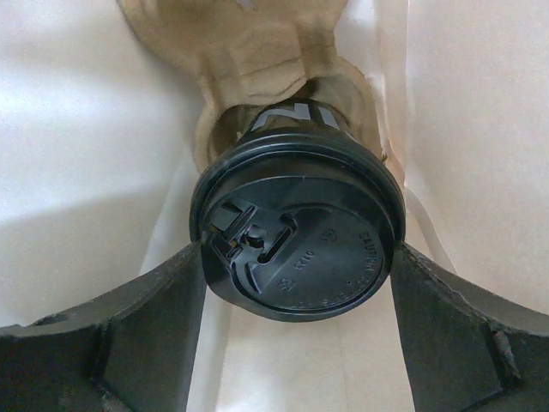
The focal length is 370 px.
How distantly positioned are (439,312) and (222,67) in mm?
160

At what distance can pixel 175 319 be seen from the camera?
10.9 centimetres

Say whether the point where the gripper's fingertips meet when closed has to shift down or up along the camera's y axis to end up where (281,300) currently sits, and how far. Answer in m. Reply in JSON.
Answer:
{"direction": "down", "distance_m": 0.021}

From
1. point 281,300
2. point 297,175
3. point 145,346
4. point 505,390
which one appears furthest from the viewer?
point 281,300

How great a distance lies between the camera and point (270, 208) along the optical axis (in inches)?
5.12

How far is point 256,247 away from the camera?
0.14m

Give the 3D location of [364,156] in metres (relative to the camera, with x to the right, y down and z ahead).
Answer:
(0.033, -0.018, 0.133)

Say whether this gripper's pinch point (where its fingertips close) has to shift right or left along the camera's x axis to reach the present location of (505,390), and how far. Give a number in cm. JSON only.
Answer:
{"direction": "right", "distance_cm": 3.0}

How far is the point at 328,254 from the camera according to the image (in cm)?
13.7

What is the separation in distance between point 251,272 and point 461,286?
0.08 metres

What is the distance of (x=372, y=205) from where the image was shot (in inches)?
5.07

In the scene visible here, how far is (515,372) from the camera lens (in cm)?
5.8

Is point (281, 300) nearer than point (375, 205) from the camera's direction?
No

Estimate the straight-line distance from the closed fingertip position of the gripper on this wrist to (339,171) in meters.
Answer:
0.04

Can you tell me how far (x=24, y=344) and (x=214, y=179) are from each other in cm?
9.0

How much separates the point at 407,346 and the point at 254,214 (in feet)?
0.22

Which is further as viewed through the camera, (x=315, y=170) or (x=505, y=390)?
(x=315, y=170)

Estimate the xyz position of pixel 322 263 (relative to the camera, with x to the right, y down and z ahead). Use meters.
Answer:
(0.019, 0.022, 0.139)

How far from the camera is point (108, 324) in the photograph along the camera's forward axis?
0.07 metres

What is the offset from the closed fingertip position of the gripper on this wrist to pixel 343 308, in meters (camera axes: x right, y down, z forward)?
(0.018, 0.025, 0.000)

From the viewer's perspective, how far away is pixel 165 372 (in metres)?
0.10

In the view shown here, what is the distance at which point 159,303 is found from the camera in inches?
3.85

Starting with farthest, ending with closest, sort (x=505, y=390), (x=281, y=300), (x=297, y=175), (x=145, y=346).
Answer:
1. (x=281, y=300)
2. (x=297, y=175)
3. (x=145, y=346)
4. (x=505, y=390)

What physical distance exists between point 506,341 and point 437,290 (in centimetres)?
3.3

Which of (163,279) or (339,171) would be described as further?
(339,171)

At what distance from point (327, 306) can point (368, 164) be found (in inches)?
2.36

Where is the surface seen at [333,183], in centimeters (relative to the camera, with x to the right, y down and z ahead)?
(2.0, -0.8, 12.5)
